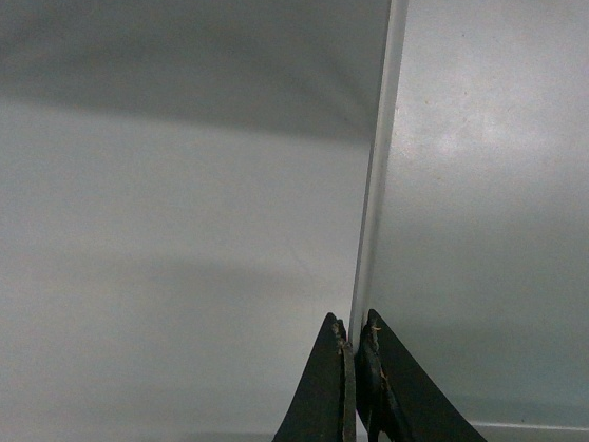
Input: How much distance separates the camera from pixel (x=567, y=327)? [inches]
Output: 4.4
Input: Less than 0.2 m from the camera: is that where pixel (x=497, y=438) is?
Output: Yes
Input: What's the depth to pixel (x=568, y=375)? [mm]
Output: 111
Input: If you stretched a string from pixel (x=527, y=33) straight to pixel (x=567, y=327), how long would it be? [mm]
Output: 83
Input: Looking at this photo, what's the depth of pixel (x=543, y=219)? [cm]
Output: 11.0
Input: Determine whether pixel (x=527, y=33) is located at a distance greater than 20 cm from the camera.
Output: No
